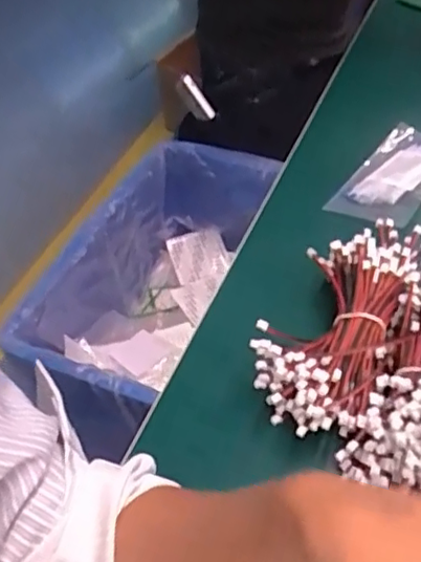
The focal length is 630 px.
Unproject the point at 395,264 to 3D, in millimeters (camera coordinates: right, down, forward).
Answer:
(136, -12, 452)

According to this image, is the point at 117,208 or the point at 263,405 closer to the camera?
the point at 263,405

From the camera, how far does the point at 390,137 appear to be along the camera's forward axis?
62.0 cm

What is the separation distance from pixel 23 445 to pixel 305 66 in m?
0.754

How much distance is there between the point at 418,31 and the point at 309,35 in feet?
0.474

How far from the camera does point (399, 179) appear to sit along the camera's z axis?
0.569 meters

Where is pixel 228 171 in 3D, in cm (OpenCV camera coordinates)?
(2.6, -15.1, 86.3)

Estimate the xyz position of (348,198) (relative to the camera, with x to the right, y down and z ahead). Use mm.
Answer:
(126, -75, 566)

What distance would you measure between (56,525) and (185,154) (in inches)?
25.88

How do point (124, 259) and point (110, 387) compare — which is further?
point (124, 259)

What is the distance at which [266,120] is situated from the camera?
3.034 ft

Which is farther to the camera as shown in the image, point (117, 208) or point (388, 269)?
point (117, 208)

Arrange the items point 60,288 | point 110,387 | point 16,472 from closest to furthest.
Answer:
point 16,472 < point 110,387 < point 60,288

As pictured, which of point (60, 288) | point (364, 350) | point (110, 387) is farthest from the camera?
point (60, 288)

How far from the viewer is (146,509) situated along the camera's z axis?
0.293 metres

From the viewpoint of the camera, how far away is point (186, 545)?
24.4 centimetres

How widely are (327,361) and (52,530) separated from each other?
0.647 ft

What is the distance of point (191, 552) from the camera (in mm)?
240

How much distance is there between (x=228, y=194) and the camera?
35.15 inches

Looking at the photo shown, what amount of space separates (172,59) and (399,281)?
3.930ft

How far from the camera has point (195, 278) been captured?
0.931 metres

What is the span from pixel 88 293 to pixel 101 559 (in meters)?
0.530

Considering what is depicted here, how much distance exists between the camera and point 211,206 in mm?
921
